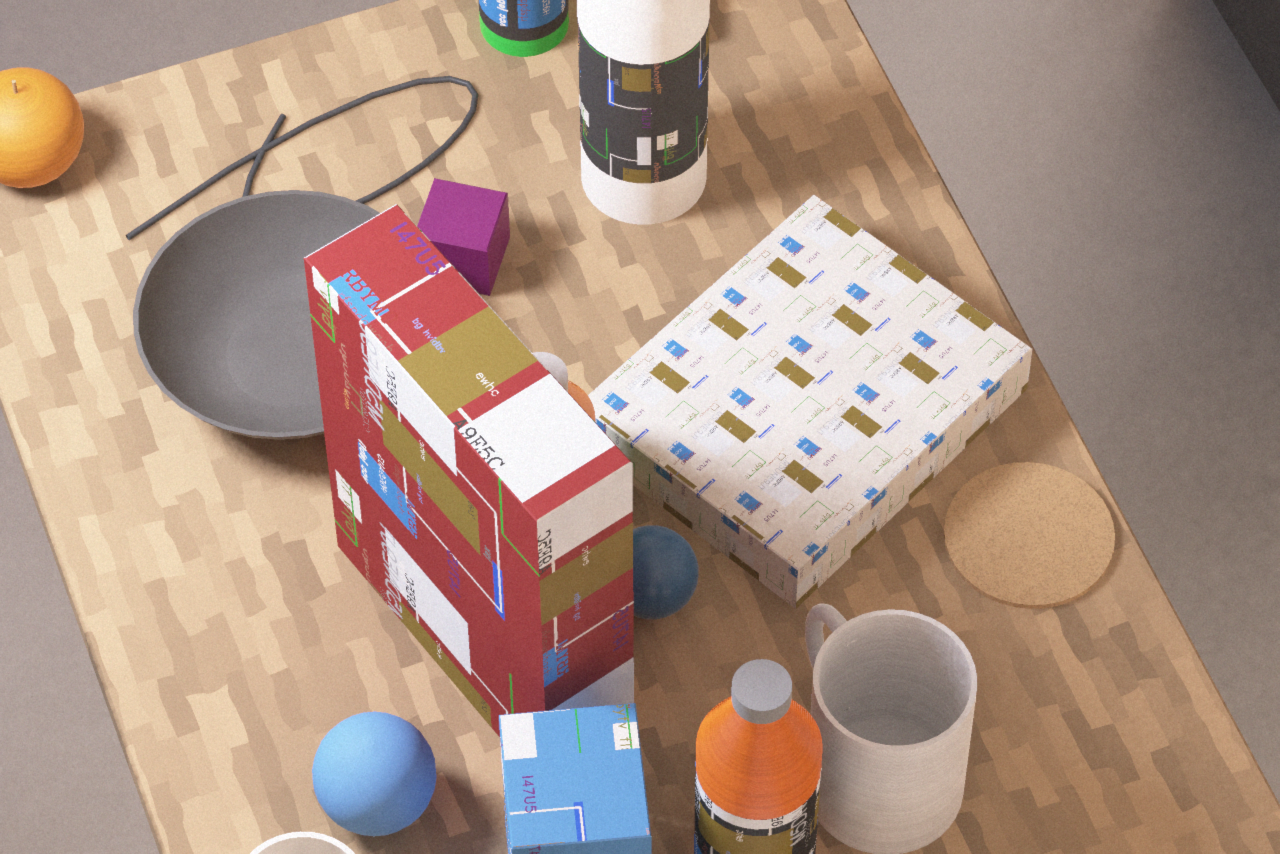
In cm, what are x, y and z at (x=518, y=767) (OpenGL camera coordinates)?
(-6.2, -17.5, -206.5)

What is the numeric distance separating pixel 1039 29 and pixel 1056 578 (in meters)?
1.53

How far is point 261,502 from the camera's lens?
2304 millimetres

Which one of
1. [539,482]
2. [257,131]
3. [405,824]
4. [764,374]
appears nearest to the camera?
[539,482]

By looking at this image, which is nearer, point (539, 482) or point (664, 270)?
point (539, 482)

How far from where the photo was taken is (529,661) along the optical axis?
82.57 inches

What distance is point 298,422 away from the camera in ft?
7.63

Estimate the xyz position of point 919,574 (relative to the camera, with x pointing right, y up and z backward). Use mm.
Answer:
(158, -83, -2275)

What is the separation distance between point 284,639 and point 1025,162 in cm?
152.9

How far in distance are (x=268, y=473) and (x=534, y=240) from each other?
0.23m

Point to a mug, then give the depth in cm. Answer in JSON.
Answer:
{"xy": [896, 704], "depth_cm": 220.4}

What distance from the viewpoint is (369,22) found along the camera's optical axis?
2.51 meters

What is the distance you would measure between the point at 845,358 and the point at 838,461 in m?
0.07

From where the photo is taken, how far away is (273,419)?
233.0cm

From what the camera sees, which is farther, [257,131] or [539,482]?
[257,131]

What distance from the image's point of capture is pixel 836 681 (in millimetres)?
2163

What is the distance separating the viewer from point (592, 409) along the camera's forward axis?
2.22 meters

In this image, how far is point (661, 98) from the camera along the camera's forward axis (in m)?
2.32
